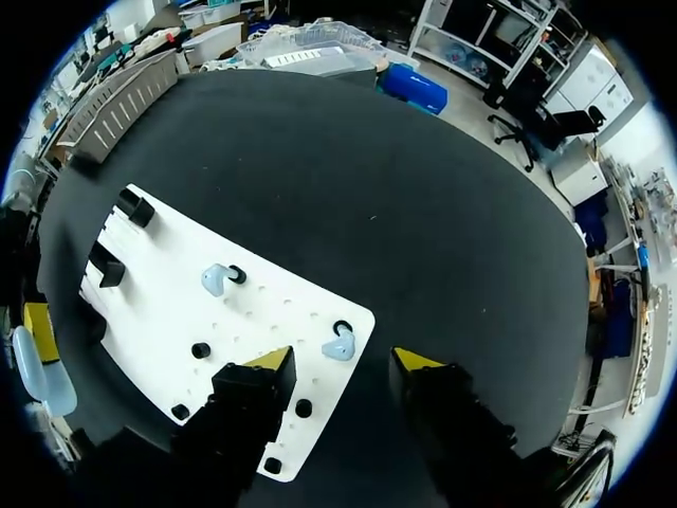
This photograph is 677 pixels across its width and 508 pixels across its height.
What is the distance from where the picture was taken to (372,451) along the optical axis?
129mm

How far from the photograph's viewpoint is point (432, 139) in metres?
0.219

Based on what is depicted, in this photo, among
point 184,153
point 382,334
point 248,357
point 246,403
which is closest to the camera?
point 246,403

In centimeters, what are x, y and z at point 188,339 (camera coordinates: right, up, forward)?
(-11.3, -5.4, 12.9)

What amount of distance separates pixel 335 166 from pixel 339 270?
0.097 m

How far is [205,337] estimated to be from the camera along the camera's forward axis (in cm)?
13.1

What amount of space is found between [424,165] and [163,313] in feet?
0.905

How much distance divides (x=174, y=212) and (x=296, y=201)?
0.113 metres

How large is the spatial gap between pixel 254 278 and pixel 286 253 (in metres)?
0.031

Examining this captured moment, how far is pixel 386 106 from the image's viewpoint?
22.7 centimetres

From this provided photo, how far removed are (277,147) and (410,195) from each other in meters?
0.135

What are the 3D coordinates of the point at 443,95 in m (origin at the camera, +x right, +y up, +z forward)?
(0.512, 0.865, 0.802)

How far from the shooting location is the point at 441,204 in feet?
0.632

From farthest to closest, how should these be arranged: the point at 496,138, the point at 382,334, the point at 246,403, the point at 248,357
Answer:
the point at 496,138 > the point at 382,334 > the point at 248,357 > the point at 246,403

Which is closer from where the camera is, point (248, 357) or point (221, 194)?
point (248, 357)

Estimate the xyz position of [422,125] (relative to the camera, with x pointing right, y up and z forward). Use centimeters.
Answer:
(9.9, 17.4, 22.4)

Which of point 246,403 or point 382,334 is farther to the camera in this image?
point 382,334

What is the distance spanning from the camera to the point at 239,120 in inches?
7.74

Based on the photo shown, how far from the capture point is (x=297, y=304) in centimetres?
14.6

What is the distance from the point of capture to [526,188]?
227 millimetres

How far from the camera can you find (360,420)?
0.447 ft

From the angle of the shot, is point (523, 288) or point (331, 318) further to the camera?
point (523, 288)

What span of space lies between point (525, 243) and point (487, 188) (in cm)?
8.0
